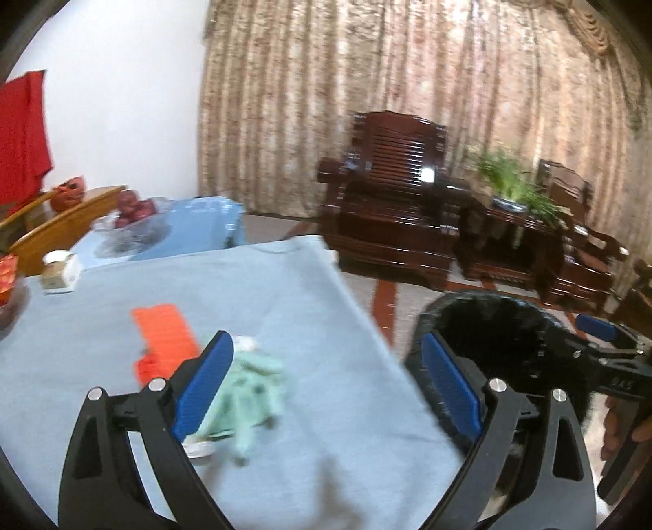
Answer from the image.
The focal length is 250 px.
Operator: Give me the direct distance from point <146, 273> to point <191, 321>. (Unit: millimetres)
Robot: The distance of point <146, 273> from point <191, 321> is about 196 mm.
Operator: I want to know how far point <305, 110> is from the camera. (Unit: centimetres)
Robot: The distance between the lens and point <305, 110> is 182.3 cm.
